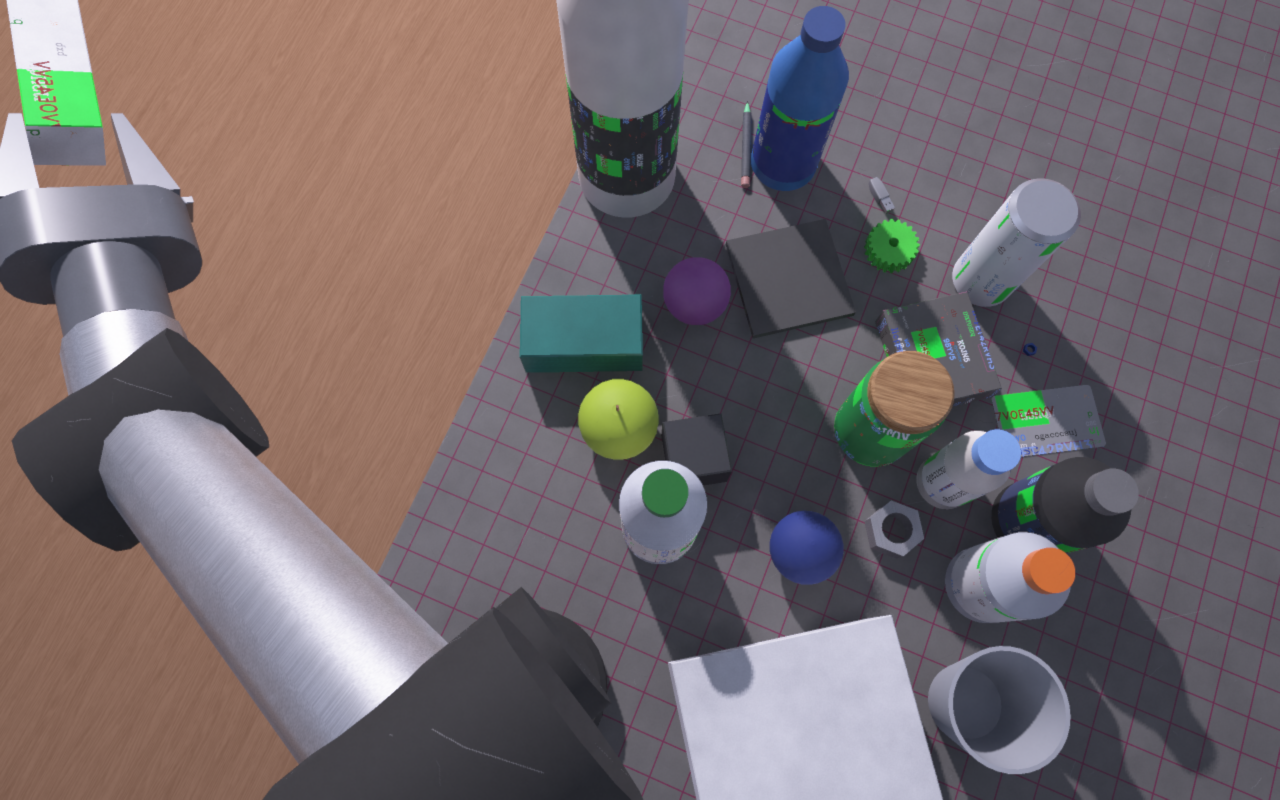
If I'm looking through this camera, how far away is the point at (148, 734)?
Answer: 1541 mm
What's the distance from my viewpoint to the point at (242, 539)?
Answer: 396 mm
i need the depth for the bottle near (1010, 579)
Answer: 622 mm
